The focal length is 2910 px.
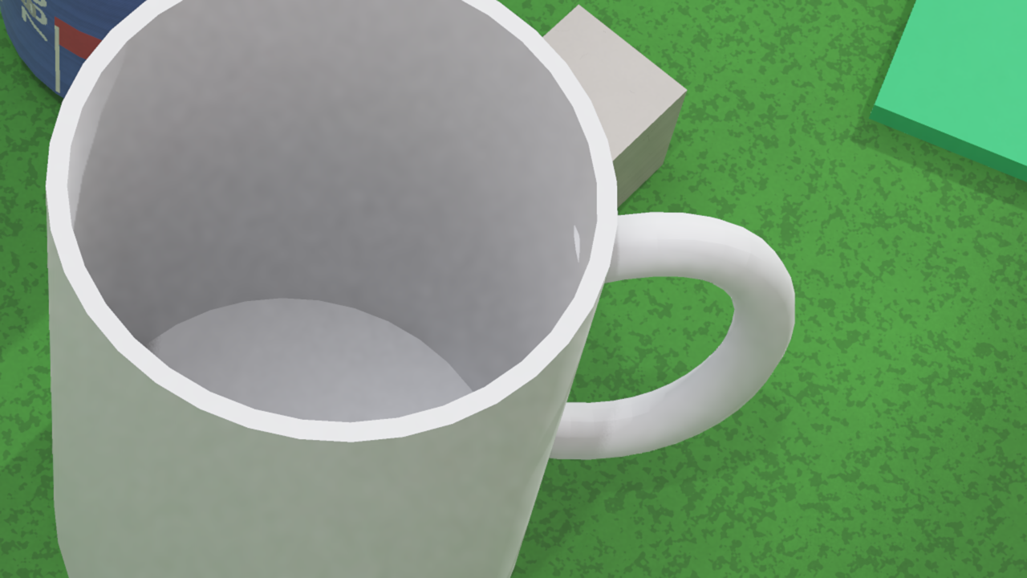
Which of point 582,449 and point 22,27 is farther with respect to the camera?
point 22,27

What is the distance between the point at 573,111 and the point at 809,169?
0.140m

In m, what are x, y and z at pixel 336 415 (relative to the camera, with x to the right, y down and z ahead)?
(-0.032, 0.023, 0.524)

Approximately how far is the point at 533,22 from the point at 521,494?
0.469 ft

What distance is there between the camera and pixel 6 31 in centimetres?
55.9

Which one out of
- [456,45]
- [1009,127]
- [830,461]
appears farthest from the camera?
[1009,127]

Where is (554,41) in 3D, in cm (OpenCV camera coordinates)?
(0.8, -4.6, 54.2)

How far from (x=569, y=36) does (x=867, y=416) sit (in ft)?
0.295

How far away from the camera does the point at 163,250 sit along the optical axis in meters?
0.500

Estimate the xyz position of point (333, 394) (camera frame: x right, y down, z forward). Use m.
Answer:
(-0.033, 0.019, 0.526)

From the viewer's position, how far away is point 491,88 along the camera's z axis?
1.496 feet

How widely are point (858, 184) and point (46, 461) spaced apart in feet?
0.545

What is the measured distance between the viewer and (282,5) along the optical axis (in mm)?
450

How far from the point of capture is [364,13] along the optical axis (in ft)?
1.488

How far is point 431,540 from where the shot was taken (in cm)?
44.5

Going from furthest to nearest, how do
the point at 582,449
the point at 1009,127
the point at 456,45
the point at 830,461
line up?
1. the point at 1009,127
2. the point at 830,461
3. the point at 582,449
4. the point at 456,45

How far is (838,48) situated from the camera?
582 millimetres

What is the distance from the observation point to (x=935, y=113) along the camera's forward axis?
1.874 feet

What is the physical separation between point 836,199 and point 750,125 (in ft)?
0.074

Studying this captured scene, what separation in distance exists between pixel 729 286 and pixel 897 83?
134mm

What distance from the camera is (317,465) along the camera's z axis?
16.19 inches
